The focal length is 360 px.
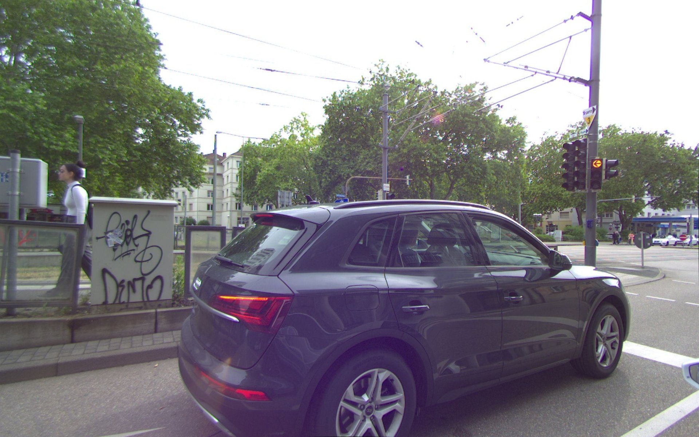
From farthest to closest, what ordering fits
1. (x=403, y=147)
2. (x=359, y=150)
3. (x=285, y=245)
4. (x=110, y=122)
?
(x=359, y=150) > (x=403, y=147) > (x=110, y=122) > (x=285, y=245)

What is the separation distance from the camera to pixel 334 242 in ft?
7.25

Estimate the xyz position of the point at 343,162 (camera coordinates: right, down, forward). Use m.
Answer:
(-1.11, -7.09, 44.88)

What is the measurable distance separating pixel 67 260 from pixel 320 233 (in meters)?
3.35

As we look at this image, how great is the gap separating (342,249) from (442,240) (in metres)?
1.03

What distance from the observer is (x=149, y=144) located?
30.3m

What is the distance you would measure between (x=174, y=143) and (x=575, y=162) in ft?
102

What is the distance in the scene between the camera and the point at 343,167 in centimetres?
4403

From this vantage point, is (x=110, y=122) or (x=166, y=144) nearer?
(x=110, y=122)

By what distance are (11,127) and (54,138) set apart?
6.28ft

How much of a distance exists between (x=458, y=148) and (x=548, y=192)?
4004 centimetres

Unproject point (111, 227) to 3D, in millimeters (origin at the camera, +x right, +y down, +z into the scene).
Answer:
(-2699, 72, 4028)

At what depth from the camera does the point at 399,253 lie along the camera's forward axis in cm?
366

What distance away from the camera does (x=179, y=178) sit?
3203cm

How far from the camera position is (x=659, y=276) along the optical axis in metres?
10.4

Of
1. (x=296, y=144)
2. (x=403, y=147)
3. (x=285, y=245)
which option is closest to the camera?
(x=285, y=245)

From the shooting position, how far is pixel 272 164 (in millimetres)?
59943

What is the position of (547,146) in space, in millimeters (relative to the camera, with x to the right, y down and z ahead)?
(38374, -14165, 70483)

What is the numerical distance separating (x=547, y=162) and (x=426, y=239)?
83850mm

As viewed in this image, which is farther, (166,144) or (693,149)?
(693,149)

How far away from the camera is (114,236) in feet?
13.1

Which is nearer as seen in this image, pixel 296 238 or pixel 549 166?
pixel 296 238

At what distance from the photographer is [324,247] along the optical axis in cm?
223
